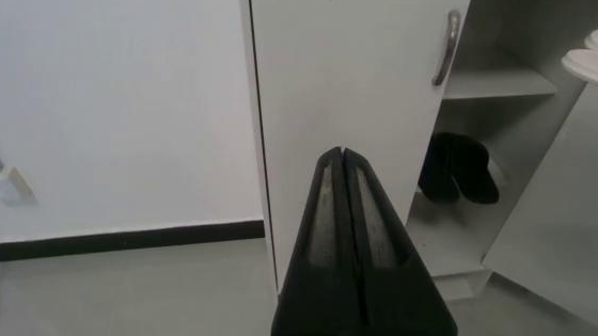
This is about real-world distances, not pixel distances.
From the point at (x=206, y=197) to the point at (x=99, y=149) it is 299 millimeters.
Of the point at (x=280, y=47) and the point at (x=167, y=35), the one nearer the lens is the point at (x=280, y=47).
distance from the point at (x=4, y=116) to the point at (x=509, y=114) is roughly 1142 millimeters
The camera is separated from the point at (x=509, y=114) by 779 millimeters.
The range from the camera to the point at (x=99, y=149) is 888 millimeters.
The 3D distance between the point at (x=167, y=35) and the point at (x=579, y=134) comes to 812 millimeters.
